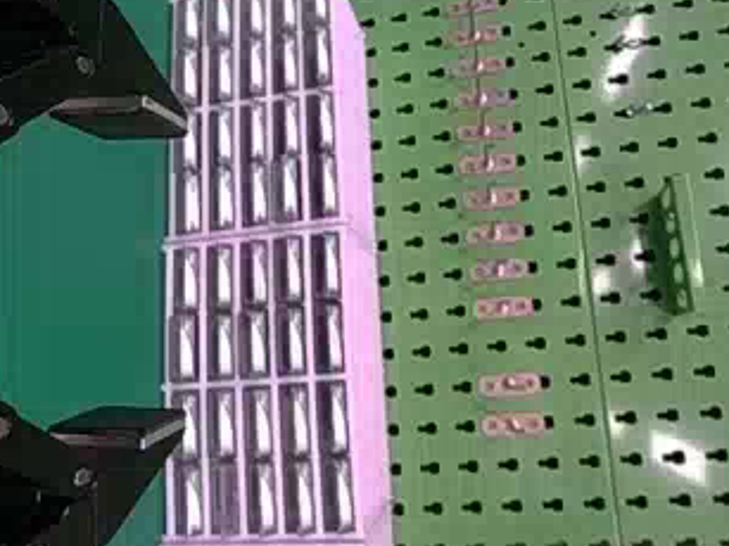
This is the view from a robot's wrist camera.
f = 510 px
### Looking at this photo, what's the depth of the spot at (117, 188)?
1) 0.14 meters 2) 0.56 meters 3) 0.28 meters
2

### Looking at this photo, what's the depth of the spot at (347, 414)?
1) 0.18 meters 2) 0.31 meters 3) 0.10 meters 4) 0.54 meters
4

### Looking at this photo, what's the depth of the spot at (34, 212)?
1) 1.93 meters 2) 0.47 meters 3) 0.95 meters
2

### Looking at this photo, what's the depth of the spot at (604, 8)?
1) 0.69 meters 2) 1.66 meters 3) 0.44 meters 4) 1.07 meters
1

